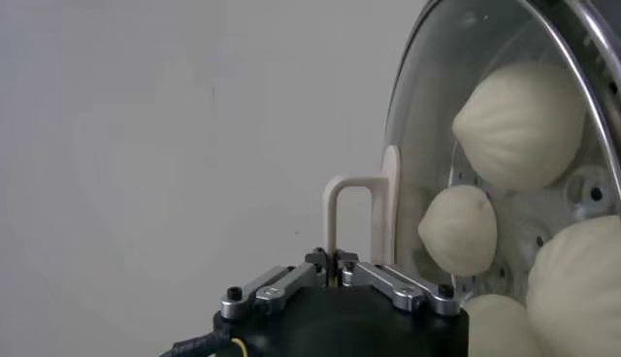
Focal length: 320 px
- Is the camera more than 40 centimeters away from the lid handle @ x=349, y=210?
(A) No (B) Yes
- (B)
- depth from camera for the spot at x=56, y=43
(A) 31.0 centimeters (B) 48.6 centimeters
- (B)
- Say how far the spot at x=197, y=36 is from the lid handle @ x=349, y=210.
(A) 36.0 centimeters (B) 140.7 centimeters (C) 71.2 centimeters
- (A)
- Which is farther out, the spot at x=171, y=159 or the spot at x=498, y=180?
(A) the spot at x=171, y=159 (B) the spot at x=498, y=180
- (A)
